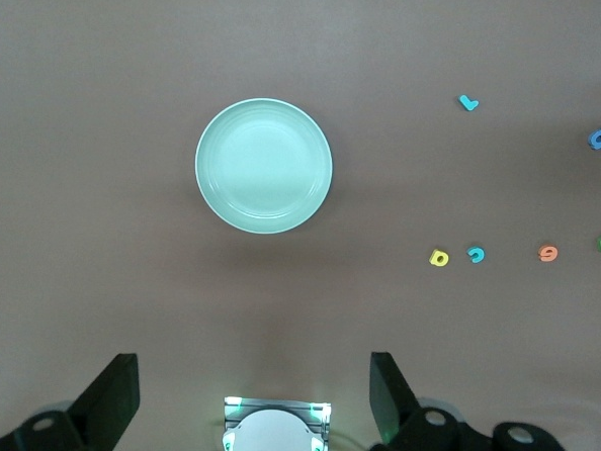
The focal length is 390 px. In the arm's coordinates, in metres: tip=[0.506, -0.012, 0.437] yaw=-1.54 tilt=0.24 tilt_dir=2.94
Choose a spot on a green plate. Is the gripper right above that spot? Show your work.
Green plate: pixel (264, 168)
Spot straight below the gripper: (289, 161)
Error right in the image: about -0.037 m
Error up in the image: about -0.010 m
Image right, in the arm's axes = (cos(yaw), sin(yaw)) = (cos(-1.54), sin(-1.54)) = (0.031, -1.000)
Image up, in the arm's axes = (-sin(yaw), cos(yaw)) = (1.000, 0.031)
Move = error right * image right + error up * image up = -0.037 * (0.031, -1.000) + (-0.010) * (1.000, 0.031) = (-0.011, 0.037) m
Goal = tip + move = (0.506, -0.012) + (-0.011, 0.037) = (0.495, 0.025) m
Length of the move = sqrt((-0.011)^2 + 0.037^2) = 0.039 m
Lined up (within 0.02 m)? 0.039 >= 0.02, so no
